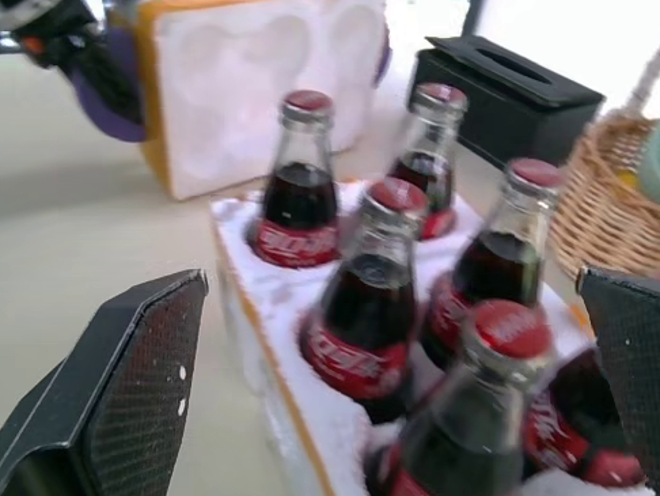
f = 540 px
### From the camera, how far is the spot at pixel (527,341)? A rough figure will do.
roughly 7 in

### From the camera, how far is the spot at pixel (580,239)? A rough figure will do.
roughly 18 in

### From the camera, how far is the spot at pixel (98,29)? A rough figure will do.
roughly 17 in

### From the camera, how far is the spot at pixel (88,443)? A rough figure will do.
roughly 2 in

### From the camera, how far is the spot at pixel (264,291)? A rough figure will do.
roughly 11 in

